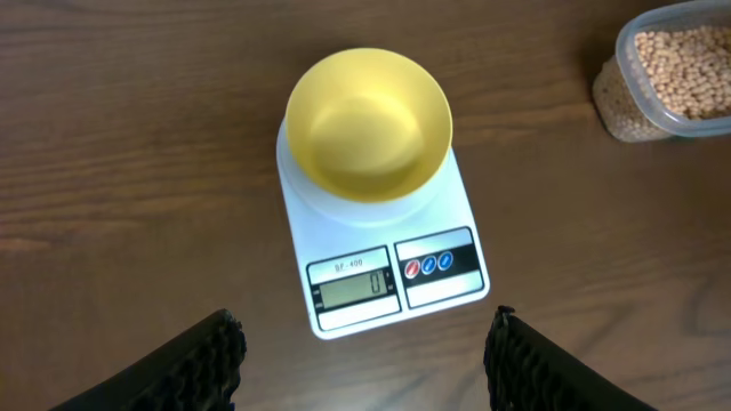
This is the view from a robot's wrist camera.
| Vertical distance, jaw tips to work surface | 22.5 centimeters |
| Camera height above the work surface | 32.5 centimeters |
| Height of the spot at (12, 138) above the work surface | 0.0 centimeters |
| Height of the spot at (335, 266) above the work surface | 2.1 centimeters |
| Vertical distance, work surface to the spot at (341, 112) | 4.4 centimeters |
